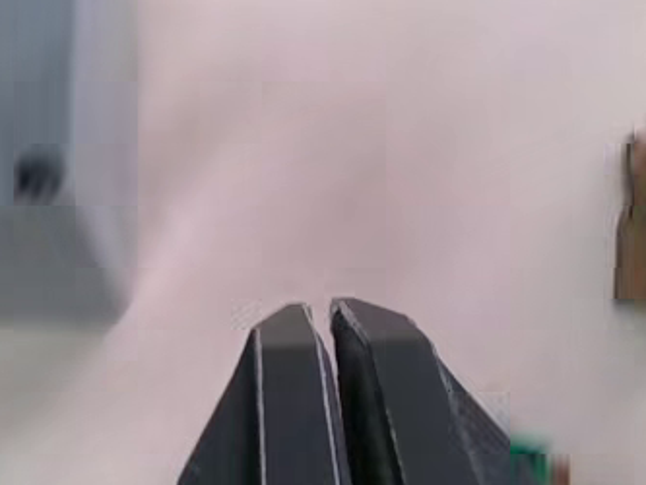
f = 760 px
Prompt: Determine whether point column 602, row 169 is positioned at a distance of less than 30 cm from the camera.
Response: yes

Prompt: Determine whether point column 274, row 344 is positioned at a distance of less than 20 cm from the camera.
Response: yes

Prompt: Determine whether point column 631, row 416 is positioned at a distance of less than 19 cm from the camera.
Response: yes

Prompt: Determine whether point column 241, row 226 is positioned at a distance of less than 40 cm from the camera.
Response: yes

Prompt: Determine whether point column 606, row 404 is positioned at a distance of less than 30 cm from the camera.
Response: yes

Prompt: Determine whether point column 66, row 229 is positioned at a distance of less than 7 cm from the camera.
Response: no

